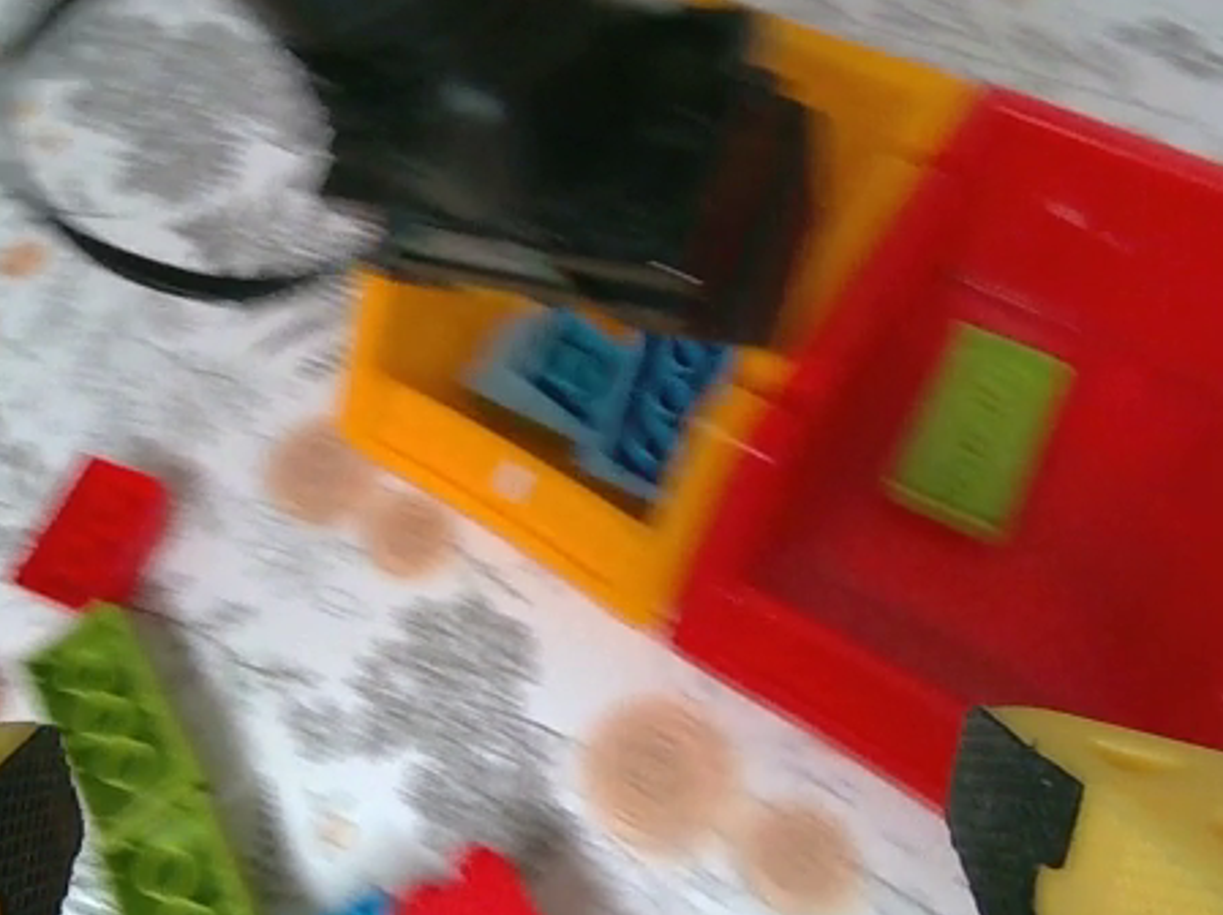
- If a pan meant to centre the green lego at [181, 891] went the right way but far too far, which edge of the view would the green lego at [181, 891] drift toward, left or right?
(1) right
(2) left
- (1) right
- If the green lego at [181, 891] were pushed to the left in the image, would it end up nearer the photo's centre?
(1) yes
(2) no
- (2) no
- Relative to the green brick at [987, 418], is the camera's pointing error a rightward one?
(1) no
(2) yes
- (1) no
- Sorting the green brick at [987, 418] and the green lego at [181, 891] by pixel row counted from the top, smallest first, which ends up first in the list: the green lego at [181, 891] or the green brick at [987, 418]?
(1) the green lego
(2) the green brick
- (2) the green brick
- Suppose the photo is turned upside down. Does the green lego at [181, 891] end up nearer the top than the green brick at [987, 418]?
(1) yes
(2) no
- (1) yes
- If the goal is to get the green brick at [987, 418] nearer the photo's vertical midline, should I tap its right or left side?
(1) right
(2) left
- (1) right
